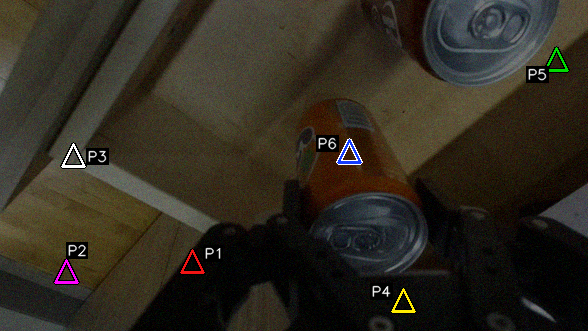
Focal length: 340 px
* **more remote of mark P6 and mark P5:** mark P5
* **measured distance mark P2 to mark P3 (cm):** 146.4
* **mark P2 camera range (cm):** 131.7
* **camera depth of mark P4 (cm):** 8.5
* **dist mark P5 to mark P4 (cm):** 26.4
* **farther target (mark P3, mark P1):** mark P3
